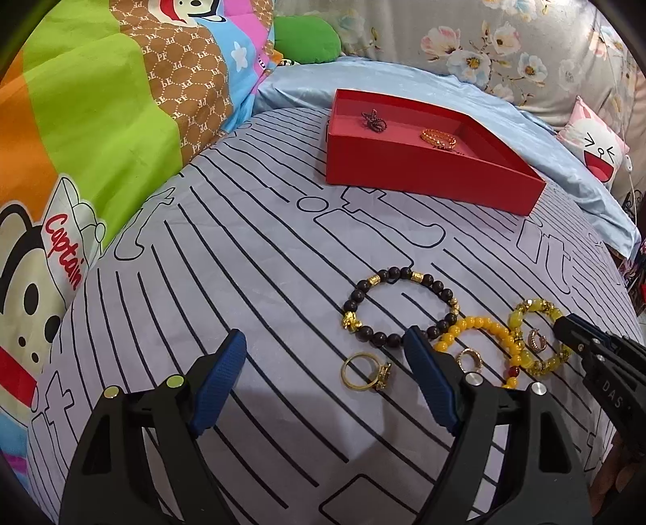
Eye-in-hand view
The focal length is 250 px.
which nearer point (277, 233) vs point (416, 339): point (416, 339)
which nearer point (389, 190) vs point (440, 285): point (440, 285)
which nearer point (440, 127) vs point (506, 276): point (506, 276)
